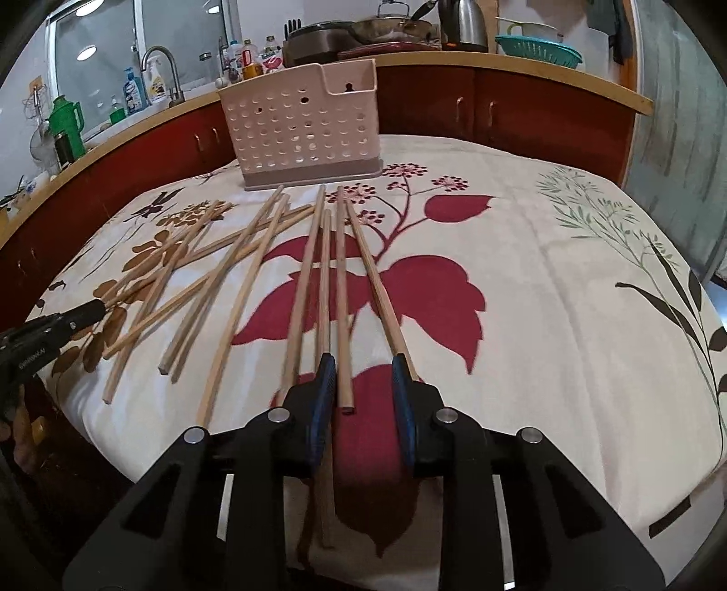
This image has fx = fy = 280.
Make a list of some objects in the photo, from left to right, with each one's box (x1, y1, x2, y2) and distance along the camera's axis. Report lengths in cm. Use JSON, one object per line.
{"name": "wooden chopstick", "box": [103, 207, 313, 359], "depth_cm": 18.4}
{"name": "wooden chopstick", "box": [106, 205, 313, 310], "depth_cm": 26.2}
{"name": "silver faucet", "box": [140, 45, 185, 107], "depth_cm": 81.4}
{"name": "wooden chopstick", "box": [158, 185, 284, 375], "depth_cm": 20.1}
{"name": "pink plastic basket", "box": [219, 60, 382, 190], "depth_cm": 26.8}
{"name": "wooden chopstick", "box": [275, 185, 325, 406], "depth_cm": 13.8}
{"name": "wooden chopstick", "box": [315, 209, 331, 364], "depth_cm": 14.9}
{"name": "wooden chopstick", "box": [336, 185, 355, 414], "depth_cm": 12.3}
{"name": "wooden chopstick", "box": [346, 200, 418, 380], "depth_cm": 14.2}

